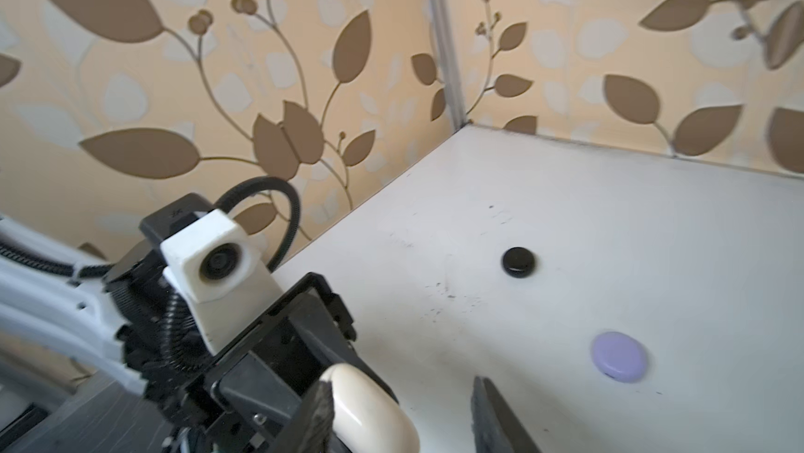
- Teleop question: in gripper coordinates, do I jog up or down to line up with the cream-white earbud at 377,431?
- down
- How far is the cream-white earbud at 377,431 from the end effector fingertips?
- 0.05 m
